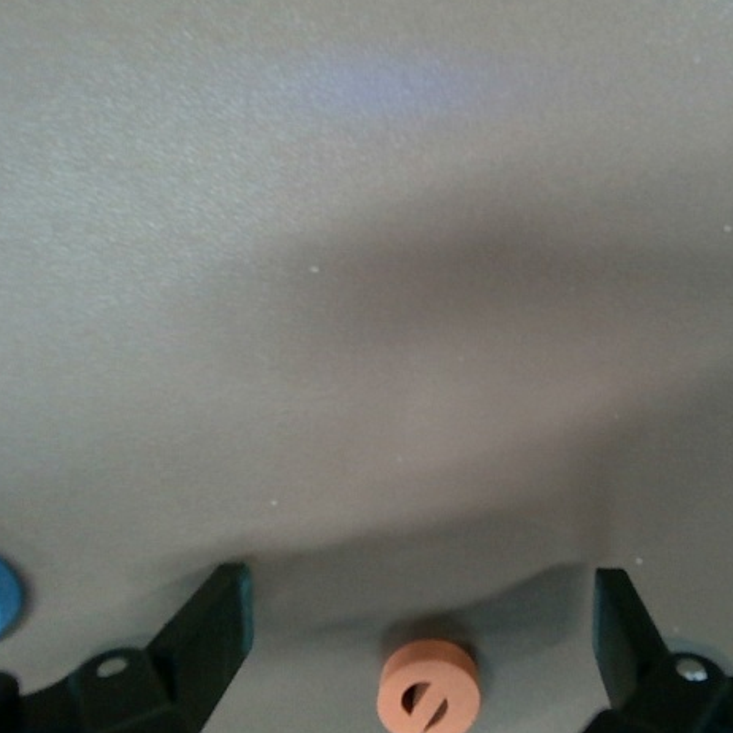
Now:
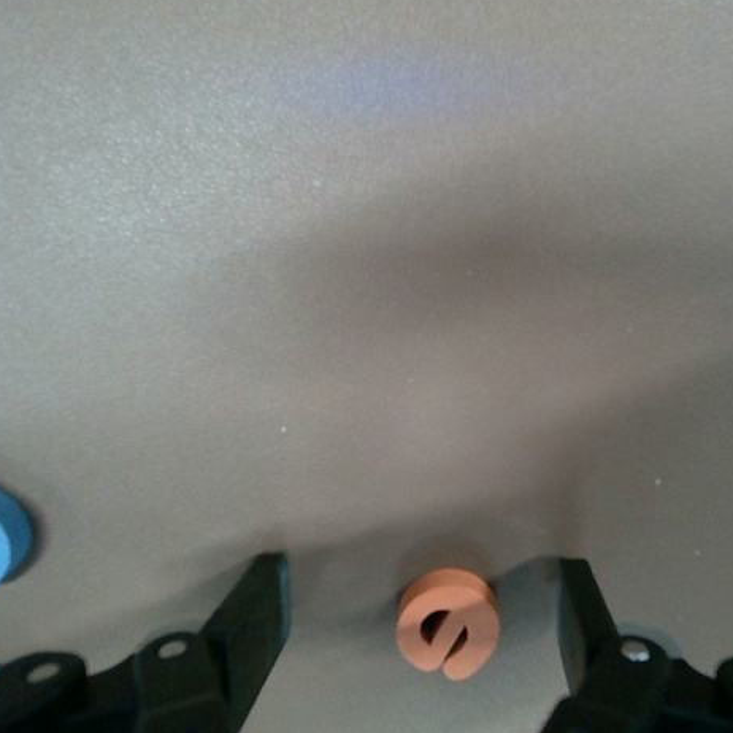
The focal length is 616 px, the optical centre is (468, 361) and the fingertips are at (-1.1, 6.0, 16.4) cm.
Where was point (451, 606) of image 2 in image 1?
[432, 679]
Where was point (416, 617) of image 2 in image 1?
[397, 689]
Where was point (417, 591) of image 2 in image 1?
[400, 663]
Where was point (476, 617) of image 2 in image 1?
[456, 689]
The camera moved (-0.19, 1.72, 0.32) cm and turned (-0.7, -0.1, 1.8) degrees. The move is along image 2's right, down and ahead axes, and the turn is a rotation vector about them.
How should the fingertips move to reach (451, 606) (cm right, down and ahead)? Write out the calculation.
In image 1: (432, 679)
Lens distortion: small
With the camera's turn undone = (432, 679) rotated by (0.7, 0.1, -1.8) degrees = (443, 670)
Parallax in y = 670 - 606 = 64 px
Pixels from centre = 670 - 361 = 309 px
Depth = (focal length * move down - pixels from centre * move ahead) / parallax = (616 * 1.72 - 309 * 0.32) / 64 = (1059.52 - 98.88) / 64 = 960.64 / 64 = 15.0 cm
Right of the camera = (x - centre x) * depth / focal length = (451 - 468) * 15.0 / 616 = -0.4 cm
Down from the camera = (y - centre y) * depth / focal length = (606 - 361) * 15.0 / 616 = 6.0 cm
From the fingertips = (right, down, depth) - fingertips = (-0.4, 6.0, 15.0) - (-1.1, 6.0, 16.4) = (0.7, 0.0, -1.4) cm
Between the fingers? yes
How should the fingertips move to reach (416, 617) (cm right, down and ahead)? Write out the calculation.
In image 1: (397, 689)
Lens distortion: small
With the camera's turn undone = (397, 689) rotated by (0.7, 0.1, -1.8) degrees = (409, 681)
Parallax in y = 681 - 617 = 64 px
Pixels from centre = 681 - 361 = 320 px
Depth = (focal length * move down - pixels from centre * move ahead) / parallax = (616 * 1.72 - 320 * 0.32) / 64 = (1059.52 - 102.4) / 64 = 957.12 / 64 = 15.0 cm
Right of the camera = (x - centre x) * depth / focal length = (416 - 468) * 15.0 / 616 = -1.3 cm
Down from the camera = (y - centre y) * depth / focal length = (617 - 361) * 15.0 / 616 = 6.2 cm
From the fingertips = (right, down, depth) - fingertips = (-1.3, 6.2, 15.0) - (-1.1, 6.0, 16.4) = (-0.2, 0.2, -1.4) cm
Between the fingers? yes
